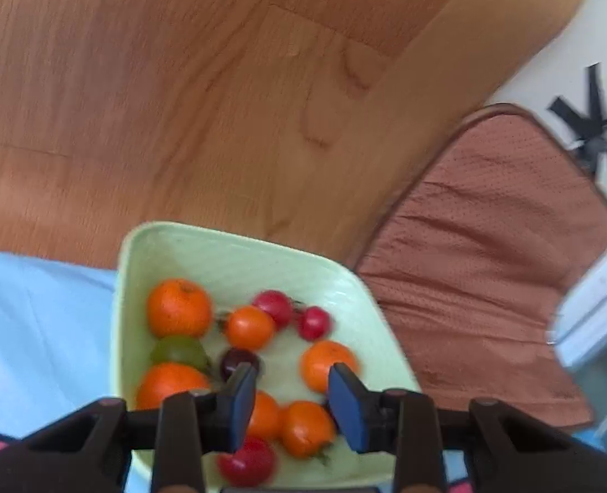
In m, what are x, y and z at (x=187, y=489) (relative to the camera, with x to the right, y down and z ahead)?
(-0.019, 0.040, 0.058)

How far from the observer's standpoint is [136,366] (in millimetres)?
186

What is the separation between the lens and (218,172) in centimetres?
28.8

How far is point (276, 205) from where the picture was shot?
1.055 ft

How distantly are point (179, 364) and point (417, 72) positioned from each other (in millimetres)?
229

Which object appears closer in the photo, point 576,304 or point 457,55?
point 457,55

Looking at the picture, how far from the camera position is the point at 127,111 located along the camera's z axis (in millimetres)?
236

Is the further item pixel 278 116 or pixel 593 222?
pixel 593 222

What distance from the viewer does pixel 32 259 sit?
0.234 m

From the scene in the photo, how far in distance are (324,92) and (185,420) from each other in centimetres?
22.5

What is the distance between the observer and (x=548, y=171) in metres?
0.328

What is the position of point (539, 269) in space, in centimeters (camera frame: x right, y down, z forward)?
(27.8, 2.3, 42.9)

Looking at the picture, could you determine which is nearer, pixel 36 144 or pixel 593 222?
pixel 36 144

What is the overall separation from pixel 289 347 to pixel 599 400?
0.531 meters

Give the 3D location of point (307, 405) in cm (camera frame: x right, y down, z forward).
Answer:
(0.3, 8.8, 21.7)

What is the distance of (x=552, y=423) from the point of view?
1.107 feet

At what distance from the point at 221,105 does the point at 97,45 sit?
8.9 centimetres

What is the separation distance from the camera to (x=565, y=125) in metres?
0.318

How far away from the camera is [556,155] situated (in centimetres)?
31.9

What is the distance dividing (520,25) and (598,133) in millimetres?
190

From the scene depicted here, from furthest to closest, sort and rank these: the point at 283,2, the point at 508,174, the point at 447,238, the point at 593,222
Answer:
the point at 593,222
the point at 447,238
the point at 508,174
the point at 283,2

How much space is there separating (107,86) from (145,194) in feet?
0.292

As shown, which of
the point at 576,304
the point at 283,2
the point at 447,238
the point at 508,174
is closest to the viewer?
the point at 283,2
